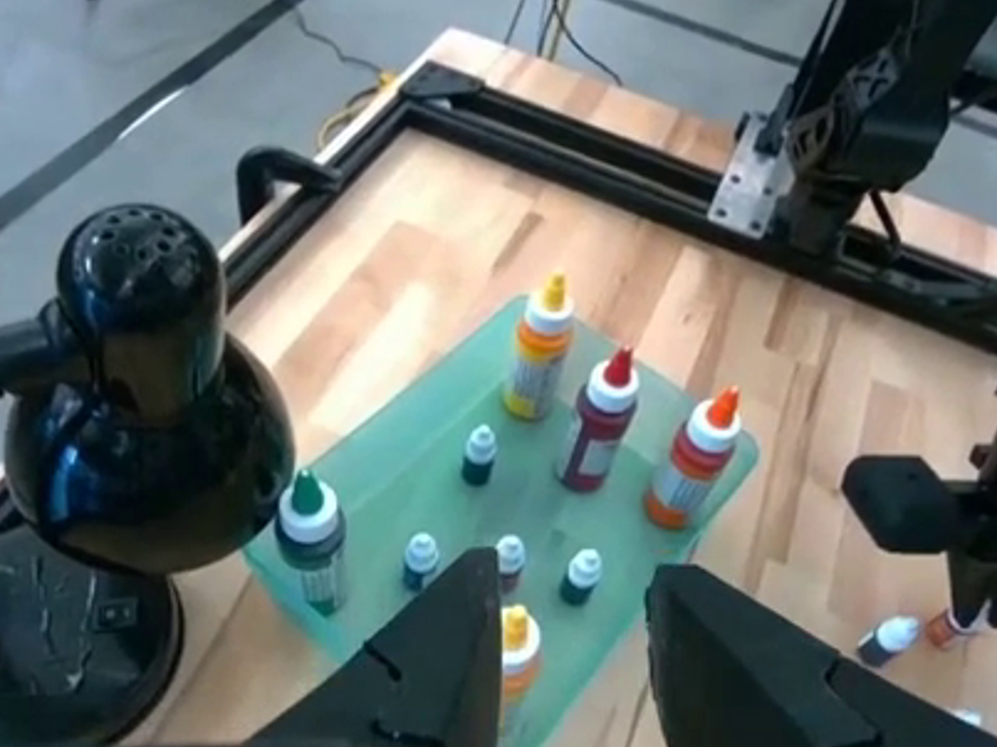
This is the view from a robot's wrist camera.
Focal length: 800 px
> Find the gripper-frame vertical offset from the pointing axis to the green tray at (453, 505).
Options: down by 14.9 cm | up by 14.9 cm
down by 14.9 cm
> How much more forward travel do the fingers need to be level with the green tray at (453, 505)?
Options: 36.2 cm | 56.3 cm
36.2 cm
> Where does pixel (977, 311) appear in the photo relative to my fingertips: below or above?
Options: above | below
above
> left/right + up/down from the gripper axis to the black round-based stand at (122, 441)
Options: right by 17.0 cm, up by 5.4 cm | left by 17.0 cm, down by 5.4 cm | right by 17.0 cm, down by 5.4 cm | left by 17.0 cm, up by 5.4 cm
left by 17.0 cm, down by 5.4 cm
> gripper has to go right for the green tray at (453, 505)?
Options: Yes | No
No
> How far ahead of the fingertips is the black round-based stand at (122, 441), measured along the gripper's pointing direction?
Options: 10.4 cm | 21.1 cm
21.1 cm
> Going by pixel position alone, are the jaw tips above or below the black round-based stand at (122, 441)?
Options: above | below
below
